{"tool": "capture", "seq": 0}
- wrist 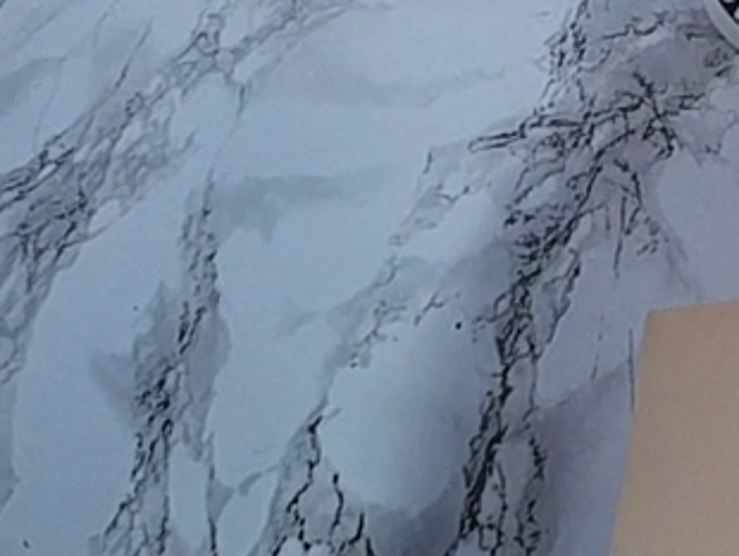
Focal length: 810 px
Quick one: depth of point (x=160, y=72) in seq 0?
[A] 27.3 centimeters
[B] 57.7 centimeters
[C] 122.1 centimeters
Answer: [A]
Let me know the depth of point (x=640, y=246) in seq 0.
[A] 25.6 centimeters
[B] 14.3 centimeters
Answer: [A]
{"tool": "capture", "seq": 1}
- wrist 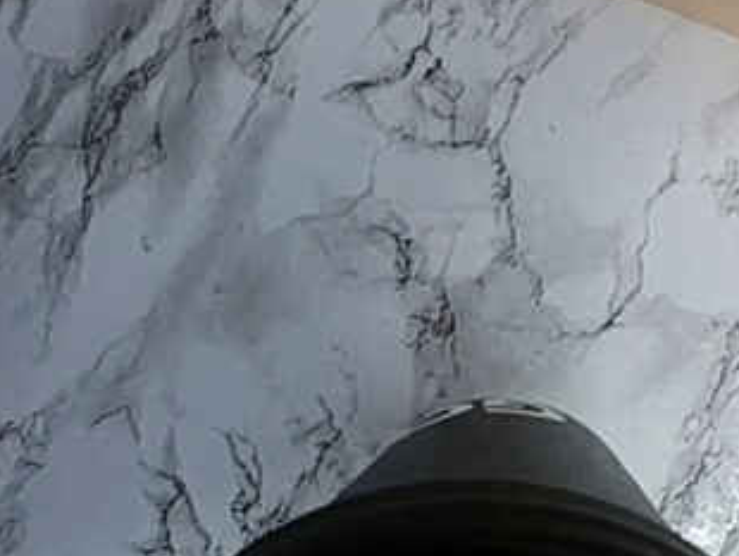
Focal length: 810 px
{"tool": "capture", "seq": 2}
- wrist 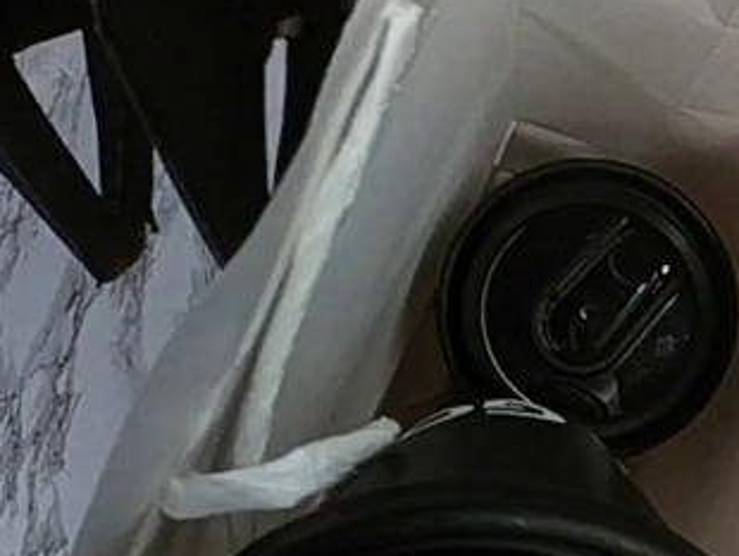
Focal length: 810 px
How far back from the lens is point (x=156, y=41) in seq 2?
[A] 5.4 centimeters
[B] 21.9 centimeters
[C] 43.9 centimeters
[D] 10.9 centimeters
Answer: [D]
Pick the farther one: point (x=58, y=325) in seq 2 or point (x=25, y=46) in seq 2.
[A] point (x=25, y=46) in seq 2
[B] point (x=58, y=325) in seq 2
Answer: [B]
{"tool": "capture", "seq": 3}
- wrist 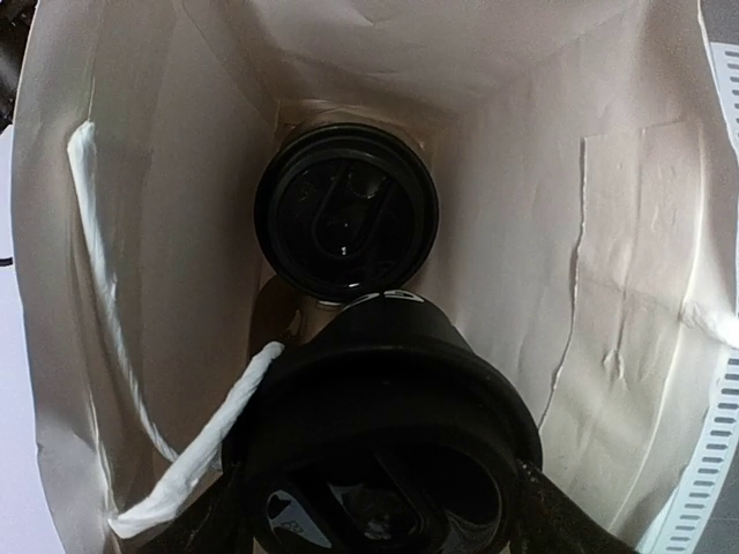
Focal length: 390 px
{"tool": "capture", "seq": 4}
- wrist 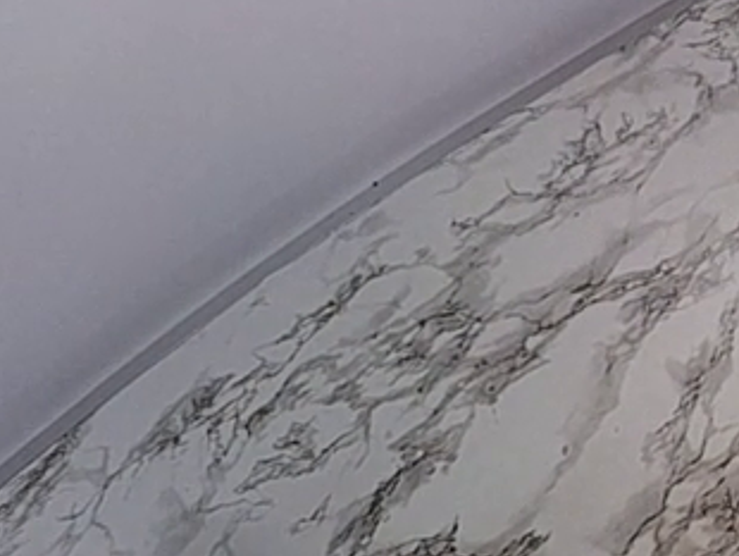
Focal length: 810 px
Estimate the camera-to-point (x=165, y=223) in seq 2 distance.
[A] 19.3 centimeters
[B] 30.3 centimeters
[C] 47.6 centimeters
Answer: [C]
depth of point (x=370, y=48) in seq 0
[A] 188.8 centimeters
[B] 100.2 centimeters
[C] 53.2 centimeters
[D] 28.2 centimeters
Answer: [D]
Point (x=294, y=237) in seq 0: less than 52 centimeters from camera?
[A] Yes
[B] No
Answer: [A]
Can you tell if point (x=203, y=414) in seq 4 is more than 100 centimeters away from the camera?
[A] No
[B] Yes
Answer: [A]
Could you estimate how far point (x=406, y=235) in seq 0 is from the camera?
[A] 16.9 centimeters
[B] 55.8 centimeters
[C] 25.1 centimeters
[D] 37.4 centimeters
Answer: [C]
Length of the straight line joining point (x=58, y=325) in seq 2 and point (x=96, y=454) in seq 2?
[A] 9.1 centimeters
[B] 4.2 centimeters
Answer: [A]
